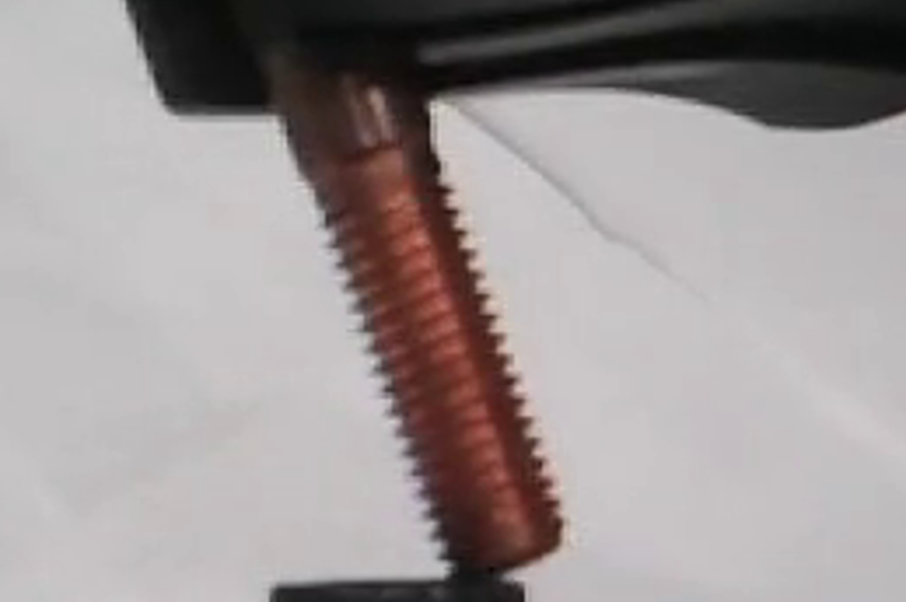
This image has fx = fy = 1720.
Q: Estimate the camera's range to the copper bolt at pixel (362, 145). Roughly is fine.
A: 4 inches.
